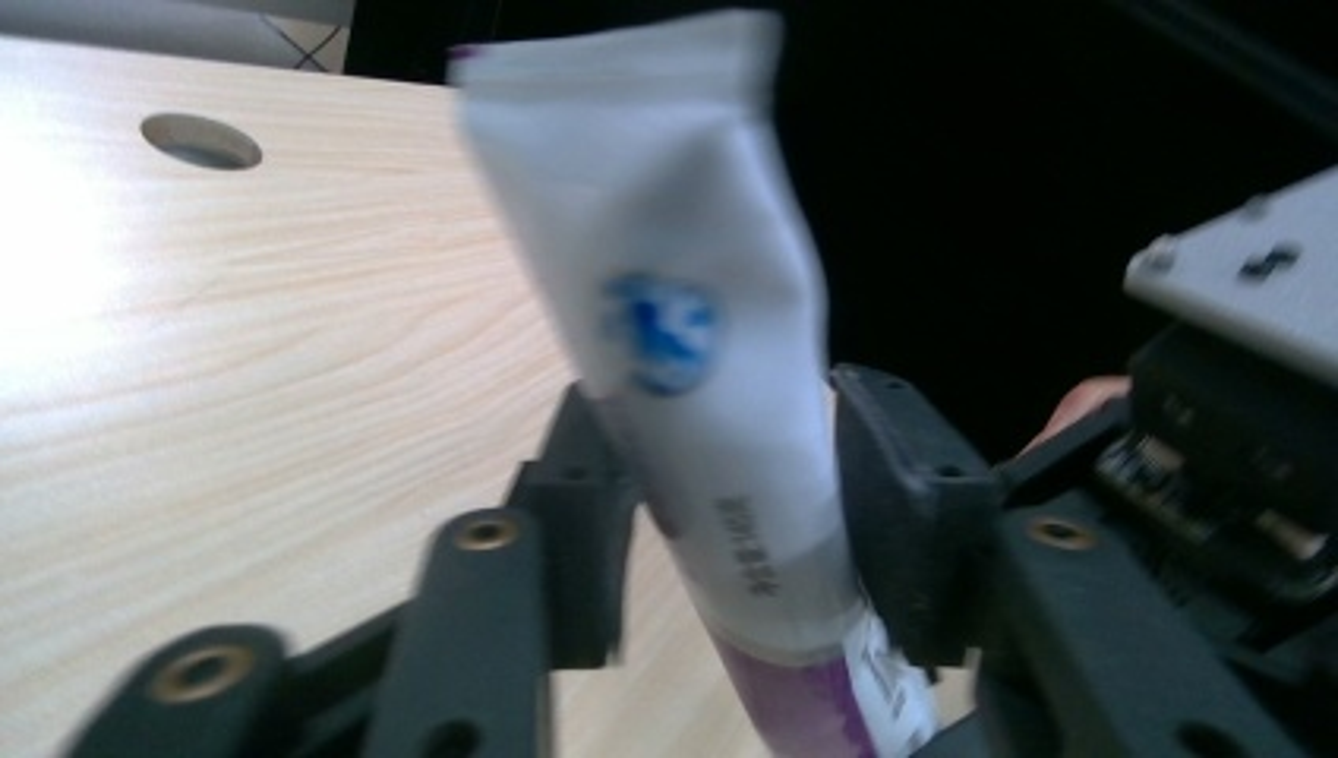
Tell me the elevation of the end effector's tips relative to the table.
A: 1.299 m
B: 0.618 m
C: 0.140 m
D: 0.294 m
C
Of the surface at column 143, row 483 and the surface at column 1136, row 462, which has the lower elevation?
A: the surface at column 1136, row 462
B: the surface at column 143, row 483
B
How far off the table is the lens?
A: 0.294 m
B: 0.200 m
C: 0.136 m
B
